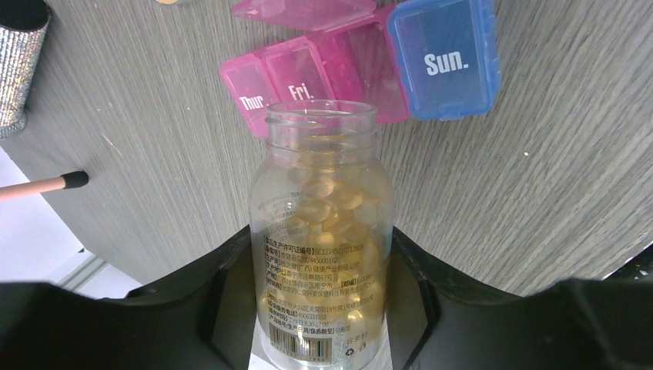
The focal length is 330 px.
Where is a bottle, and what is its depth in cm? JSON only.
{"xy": [323, 192], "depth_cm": 9.4}
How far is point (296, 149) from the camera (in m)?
0.094
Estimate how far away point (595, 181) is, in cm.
12.8
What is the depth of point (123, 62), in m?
0.223
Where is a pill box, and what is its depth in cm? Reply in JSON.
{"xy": [402, 58], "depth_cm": 11.0}
